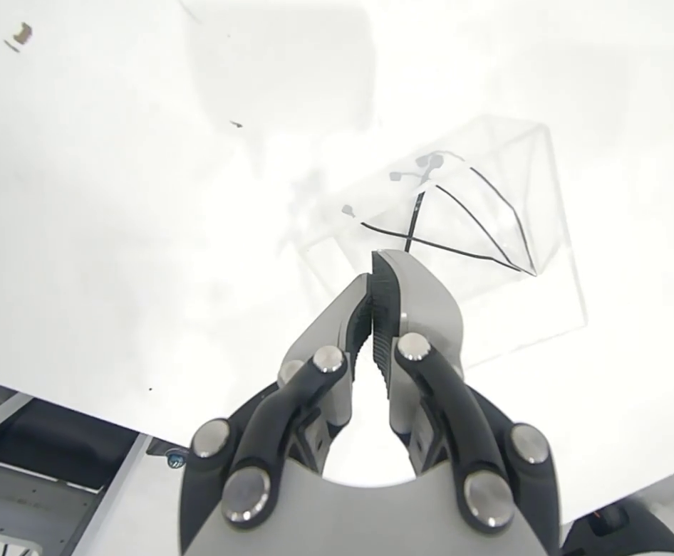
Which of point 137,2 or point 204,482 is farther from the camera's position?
point 137,2

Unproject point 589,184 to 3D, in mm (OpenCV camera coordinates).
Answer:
(123, -45, 140)

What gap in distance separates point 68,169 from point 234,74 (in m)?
0.088

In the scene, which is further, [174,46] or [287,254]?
[287,254]

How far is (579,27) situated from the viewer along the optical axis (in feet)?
0.361

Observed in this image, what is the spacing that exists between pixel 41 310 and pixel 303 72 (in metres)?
0.193

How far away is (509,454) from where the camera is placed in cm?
6.5

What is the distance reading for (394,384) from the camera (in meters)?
0.087

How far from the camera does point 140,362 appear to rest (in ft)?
0.709

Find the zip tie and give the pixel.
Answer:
[449,248]

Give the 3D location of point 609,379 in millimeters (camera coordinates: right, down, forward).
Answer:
(194, 72, 207)

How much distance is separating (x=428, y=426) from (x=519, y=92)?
0.134m

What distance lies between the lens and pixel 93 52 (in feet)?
0.422

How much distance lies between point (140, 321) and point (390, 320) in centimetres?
16.1

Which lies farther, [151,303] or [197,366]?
[197,366]

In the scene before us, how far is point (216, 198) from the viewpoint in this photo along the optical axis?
15.6cm

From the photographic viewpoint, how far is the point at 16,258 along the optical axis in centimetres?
17.9

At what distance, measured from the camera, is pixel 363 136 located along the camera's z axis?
137 mm
